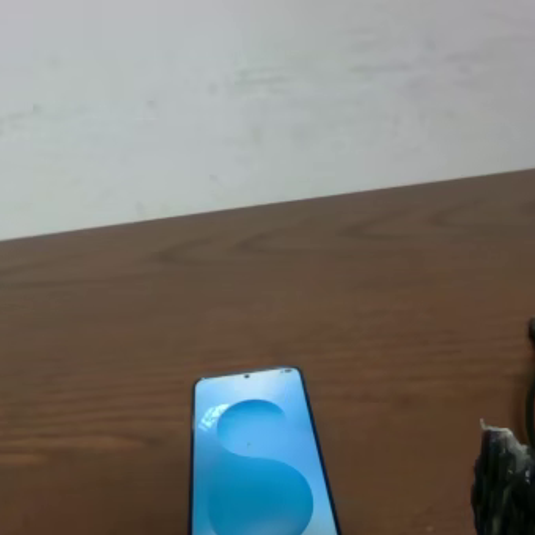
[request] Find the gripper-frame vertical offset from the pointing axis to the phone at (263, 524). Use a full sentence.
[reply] For the arm to point straight at the phone at (263, 524), its up/down shift in gripper coordinates is 14.8cm down.
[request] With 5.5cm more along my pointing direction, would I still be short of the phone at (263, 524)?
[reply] yes
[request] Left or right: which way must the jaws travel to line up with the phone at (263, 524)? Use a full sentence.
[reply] To center on the phone at (263, 524), the arm must translate right.
